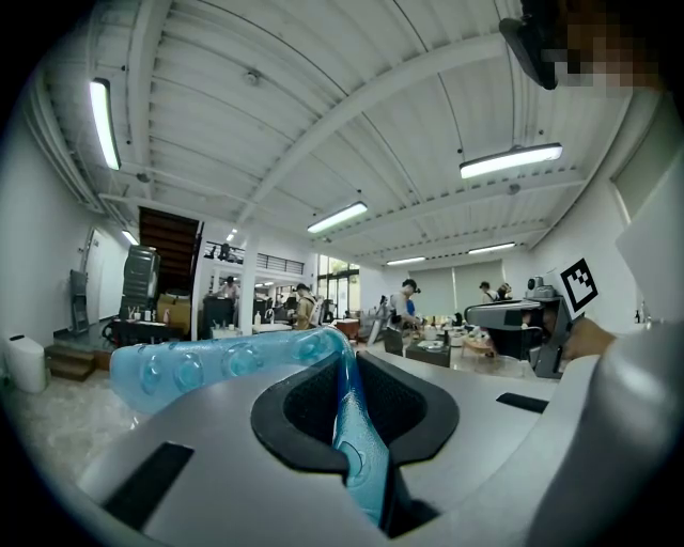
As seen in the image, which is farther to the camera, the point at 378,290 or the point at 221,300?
the point at 378,290

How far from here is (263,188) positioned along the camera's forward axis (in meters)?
1.83

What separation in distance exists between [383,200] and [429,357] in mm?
2281

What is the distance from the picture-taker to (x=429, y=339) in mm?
2065

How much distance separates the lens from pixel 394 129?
1224 millimetres

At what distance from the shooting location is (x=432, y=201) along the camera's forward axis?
2.25 meters

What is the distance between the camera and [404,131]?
4.054ft

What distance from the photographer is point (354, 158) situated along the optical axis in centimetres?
162.2

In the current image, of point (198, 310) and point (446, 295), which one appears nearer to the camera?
point (198, 310)

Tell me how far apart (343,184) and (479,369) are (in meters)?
3.81

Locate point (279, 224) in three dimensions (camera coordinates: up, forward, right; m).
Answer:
(0.975, 3.161, -1.405)

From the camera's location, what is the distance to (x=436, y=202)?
2209 mm

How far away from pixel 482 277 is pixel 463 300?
0.92 m

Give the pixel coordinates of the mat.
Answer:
(213, 363)

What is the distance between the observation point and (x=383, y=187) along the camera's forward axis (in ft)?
6.91

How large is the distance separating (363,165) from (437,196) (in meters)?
1.30

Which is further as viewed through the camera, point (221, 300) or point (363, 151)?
point (221, 300)

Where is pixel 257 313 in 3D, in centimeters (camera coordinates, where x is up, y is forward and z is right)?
(-84.2, 290.1, -177.6)
